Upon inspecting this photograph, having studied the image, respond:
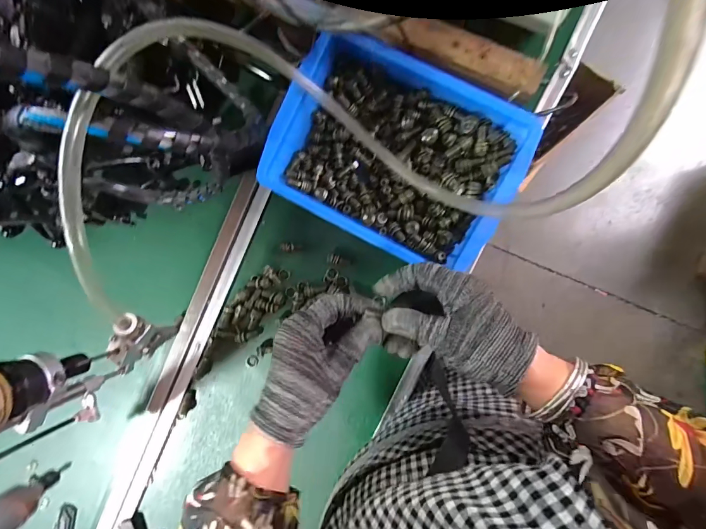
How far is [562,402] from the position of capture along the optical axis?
0.858 ft

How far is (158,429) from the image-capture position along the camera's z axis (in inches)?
19.77

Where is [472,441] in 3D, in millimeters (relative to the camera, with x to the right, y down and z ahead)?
(105, 156, 326)

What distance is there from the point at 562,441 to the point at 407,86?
353 millimetres

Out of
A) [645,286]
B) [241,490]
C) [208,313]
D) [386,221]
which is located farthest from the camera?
[645,286]

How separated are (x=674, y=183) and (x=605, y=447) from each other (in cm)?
132.5

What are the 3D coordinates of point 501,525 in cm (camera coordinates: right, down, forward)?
(7.3, 12.9, 18.3)

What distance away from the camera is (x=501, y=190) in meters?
0.364

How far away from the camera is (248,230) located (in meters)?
0.476

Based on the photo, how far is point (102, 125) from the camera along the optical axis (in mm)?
255

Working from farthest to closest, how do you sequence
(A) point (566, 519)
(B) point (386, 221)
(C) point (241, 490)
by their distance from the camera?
(B) point (386, 221), (C) point (241, 490), (A) point (566, 519)

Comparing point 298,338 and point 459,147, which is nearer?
point 298,338

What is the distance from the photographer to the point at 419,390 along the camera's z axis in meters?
0.469

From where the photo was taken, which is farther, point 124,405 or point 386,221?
point 124,405

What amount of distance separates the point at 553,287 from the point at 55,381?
1197 millimetres

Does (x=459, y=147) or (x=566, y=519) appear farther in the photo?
(x=459, y=147)

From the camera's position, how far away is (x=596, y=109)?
751 millimetres

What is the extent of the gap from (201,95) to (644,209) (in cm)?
125.8

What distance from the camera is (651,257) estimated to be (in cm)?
114.5

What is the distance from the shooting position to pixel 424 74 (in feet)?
1.239

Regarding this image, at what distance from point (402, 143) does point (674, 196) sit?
123.4 centimetres

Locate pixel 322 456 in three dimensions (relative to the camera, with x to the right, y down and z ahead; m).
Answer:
(-0.038, 0.243, 0.468)

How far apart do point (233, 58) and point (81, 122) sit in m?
0.259
